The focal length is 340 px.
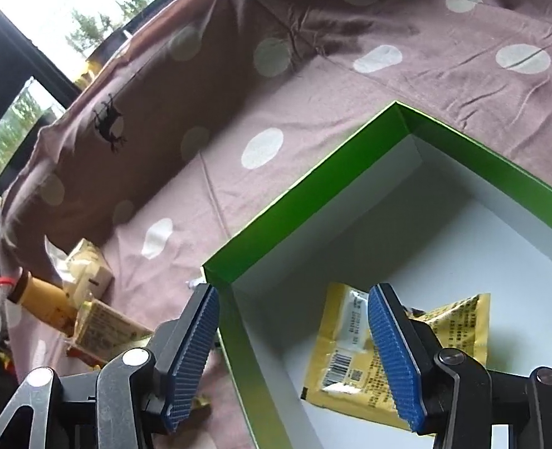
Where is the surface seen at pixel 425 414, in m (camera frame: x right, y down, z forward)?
(0.033, 0.044, 0.064)

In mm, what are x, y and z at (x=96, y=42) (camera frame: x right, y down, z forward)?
(-707, -683, 1055)

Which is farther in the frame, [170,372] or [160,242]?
[160,242]

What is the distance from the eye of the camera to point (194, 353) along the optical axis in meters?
0.090

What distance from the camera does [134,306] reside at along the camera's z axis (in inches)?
16.77

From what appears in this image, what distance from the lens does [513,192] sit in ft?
0.552

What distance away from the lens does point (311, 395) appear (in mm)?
222

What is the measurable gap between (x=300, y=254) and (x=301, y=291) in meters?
0.031

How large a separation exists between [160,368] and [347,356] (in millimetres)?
175

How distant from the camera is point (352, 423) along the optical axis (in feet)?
0.644

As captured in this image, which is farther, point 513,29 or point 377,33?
point 377,33

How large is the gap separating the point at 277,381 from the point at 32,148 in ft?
4.704

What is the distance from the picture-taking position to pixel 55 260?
476 millimetres

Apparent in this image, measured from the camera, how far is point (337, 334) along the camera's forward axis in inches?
9.26

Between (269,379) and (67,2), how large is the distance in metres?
1.392

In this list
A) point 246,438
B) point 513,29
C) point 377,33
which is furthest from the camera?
point 377,33

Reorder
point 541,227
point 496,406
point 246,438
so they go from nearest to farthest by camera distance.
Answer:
point 496,406 → point 541,227 → point 246,438

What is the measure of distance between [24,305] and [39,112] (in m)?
1.013

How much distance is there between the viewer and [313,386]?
0.738ft

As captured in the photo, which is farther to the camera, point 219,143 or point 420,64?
point 219,143

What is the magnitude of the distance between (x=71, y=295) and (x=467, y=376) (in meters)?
0.554

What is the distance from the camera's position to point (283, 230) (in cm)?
27.0

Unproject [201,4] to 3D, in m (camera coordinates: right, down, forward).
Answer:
(-0.142, -0.400, 0.527)
